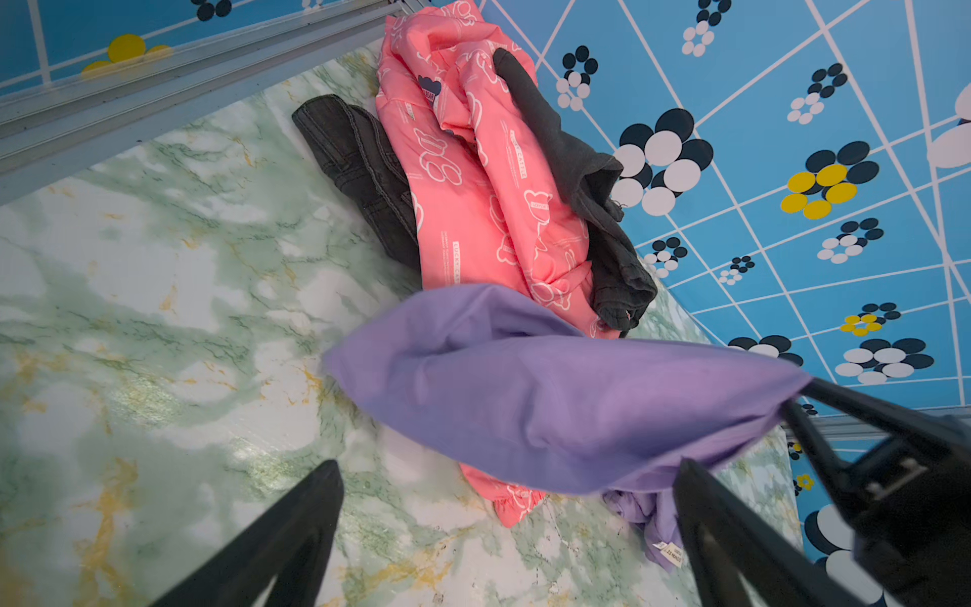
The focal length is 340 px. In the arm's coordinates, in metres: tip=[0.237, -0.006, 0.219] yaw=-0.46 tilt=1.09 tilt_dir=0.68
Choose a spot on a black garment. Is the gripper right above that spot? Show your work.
Black garment: at (345, 135)
Going straight down, the gripper lands at: (314, 477)
Error right in the image ≈ -0.040 m (measured parallel to the ground, though from here the point appears right of the landing spot)
Error up in the image ≈ 0.254 m
Image right, in the arm's axes = (cos(yaw), sin(yaw)) = (cos(-0.46), sin(-0.46)) = (0.896, -0.444)
Image up, in the arm's axes = (-sin(yaw), cos(yaw)) = (0.444, 0.896)
Move = error right × image right + error up × image up = -0.040 × (0.896, -0.444) + 0.254 × (0.444, 0.896) = (0.077, 0.245) m
Target = tip + move = (0.237, -0.006) + (0.077, 0.245) = (0.314, 0.239) m
Length of the move = √(0.077² + 0.245²) = 0.257 m
Lined up (within 0.02 m)? 0.257 ≥ 0.02, so no
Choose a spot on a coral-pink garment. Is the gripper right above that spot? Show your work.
Coral-pink garment: at (500, 232)
Going straight down, the gripper lands at: (314, 477)
Error right in the image ≈ 0.095 m
Error up in the image ≈ 0.183 m
Image right, in the arm's axes = (cos(yaw), sin(yaw)) = (cos(-0.46), sin(-0.46)) = (0.896, -0.444)
Image up, in the arm's axes = (-sin(yaw), cos(yaw)) = (0.444, 0.896)
Move = error right × image right + error up × image up = 0.095 × (0.896, -0.444) + 0.183 × (0.444, 0.896) = (0.166, 0.122) m
Target = tip + move = (0.237, -0.006) + (0.166, 0.122) = (0.403, 0.116) m
Length of the move = √(0.166² + 0.122²) = 0.206 m
Lined up (within 0.02 m)? 0.206 ≥ 0.02, so no
